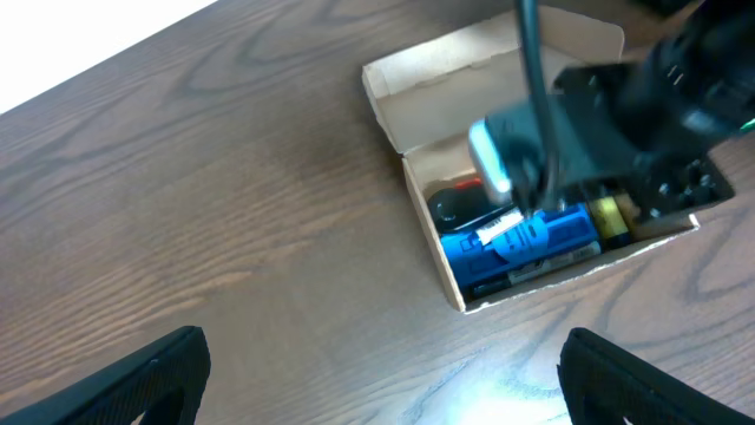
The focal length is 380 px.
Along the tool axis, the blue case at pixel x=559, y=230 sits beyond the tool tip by 25 centimeters.
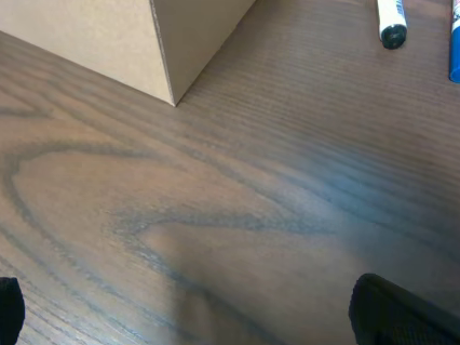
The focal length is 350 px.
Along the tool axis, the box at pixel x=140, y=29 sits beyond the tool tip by 13 centimeters.
